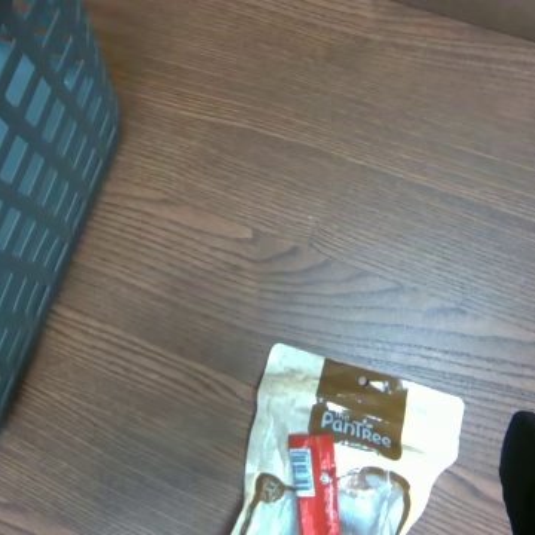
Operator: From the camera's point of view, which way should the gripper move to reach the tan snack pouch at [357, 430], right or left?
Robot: Right
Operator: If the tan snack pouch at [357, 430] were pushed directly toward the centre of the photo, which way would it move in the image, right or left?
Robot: Left
